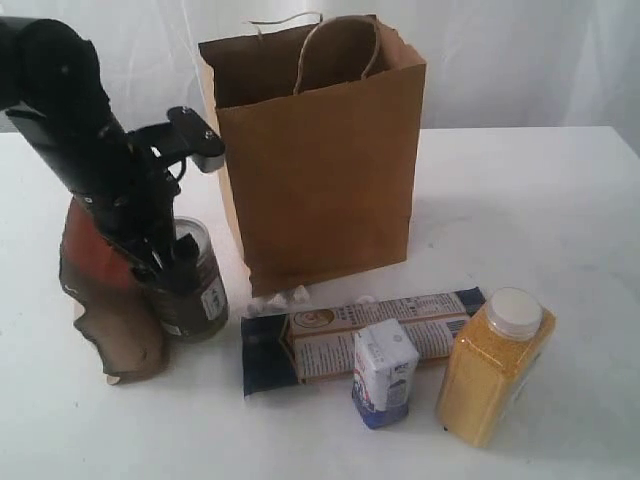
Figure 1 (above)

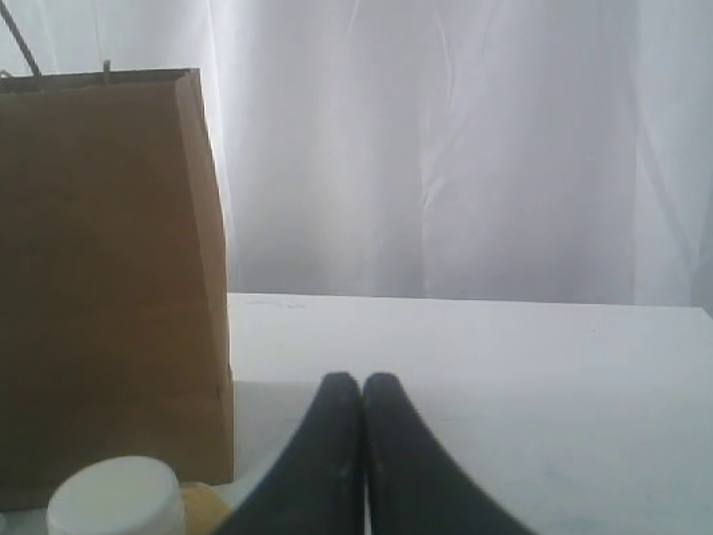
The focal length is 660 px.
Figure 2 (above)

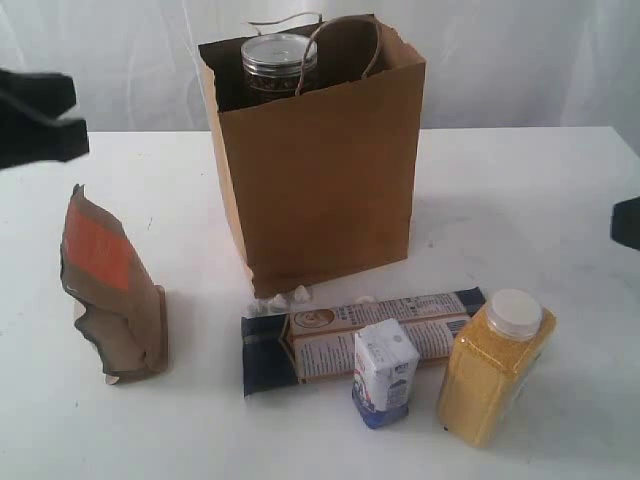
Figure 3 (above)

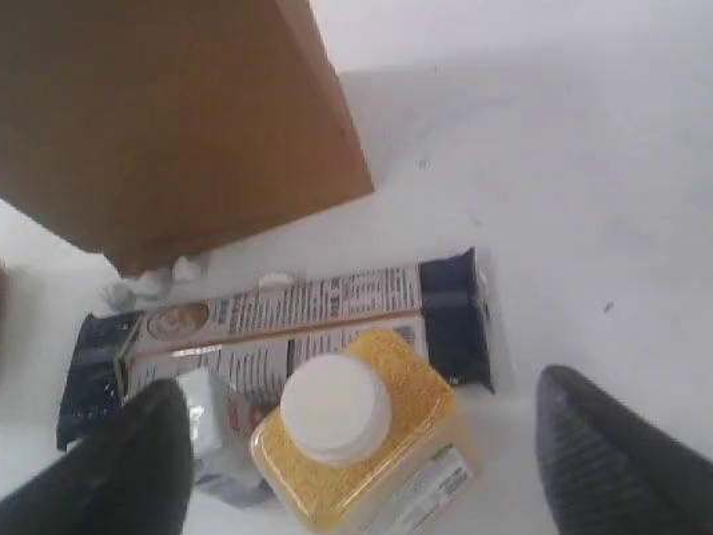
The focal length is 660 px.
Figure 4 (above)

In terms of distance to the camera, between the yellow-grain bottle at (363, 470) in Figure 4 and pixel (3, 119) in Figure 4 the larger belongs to pixel (3, 119) in Figure 4.
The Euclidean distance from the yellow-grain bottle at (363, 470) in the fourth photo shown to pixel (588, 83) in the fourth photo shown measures 36.3 cm.
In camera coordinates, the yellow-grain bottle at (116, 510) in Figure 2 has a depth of 20.4 cm.
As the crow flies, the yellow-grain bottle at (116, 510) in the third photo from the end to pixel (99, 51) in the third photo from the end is 73.4 cm.
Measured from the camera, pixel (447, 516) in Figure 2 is 7.3 cm away.
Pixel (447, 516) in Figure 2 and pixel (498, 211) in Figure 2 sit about 75.1 cm from each other.
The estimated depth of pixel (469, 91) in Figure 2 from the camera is 75.1 cm.
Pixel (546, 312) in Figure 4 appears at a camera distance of 41.0 cm.
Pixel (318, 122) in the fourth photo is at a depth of 41.7 cm.
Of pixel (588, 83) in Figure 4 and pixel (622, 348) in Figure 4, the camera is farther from pixel (588, 83) in Figure 4.
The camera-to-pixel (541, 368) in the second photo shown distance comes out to 61.1 cm.
